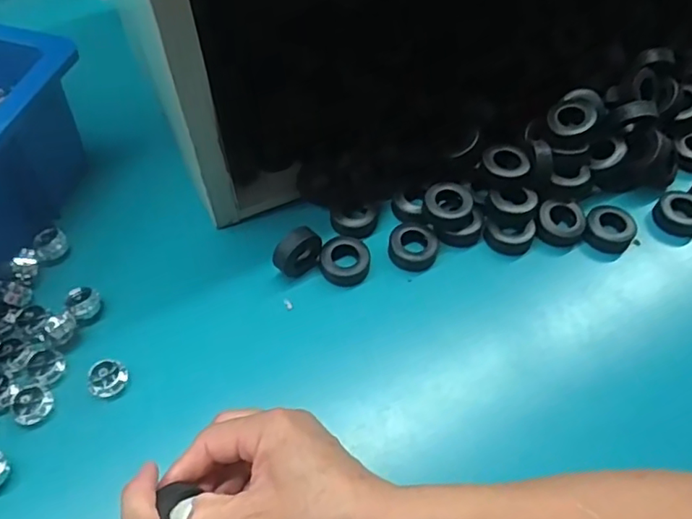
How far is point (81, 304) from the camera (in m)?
0.405
